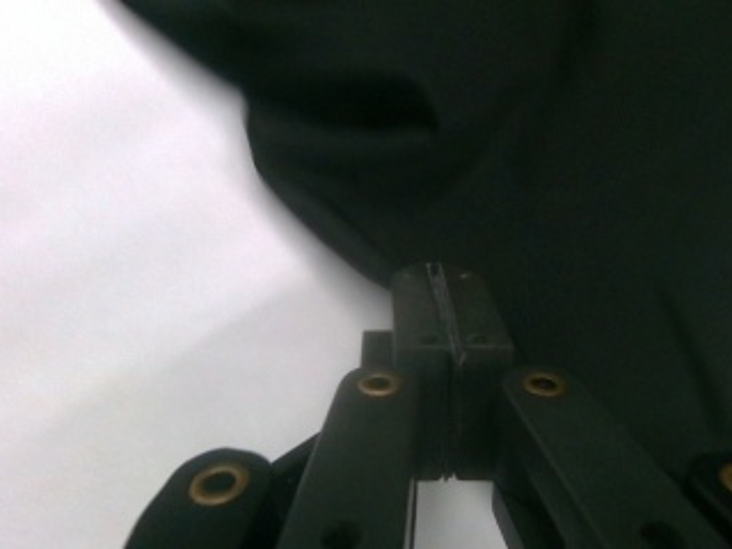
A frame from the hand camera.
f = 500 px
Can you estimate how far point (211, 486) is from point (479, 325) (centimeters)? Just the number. 4.6
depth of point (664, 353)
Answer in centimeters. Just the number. 13.1
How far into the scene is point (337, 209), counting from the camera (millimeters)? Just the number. 124
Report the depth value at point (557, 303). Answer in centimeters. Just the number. 12.9
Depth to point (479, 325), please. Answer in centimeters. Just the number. 8.2
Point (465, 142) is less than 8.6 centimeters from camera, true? Nope.
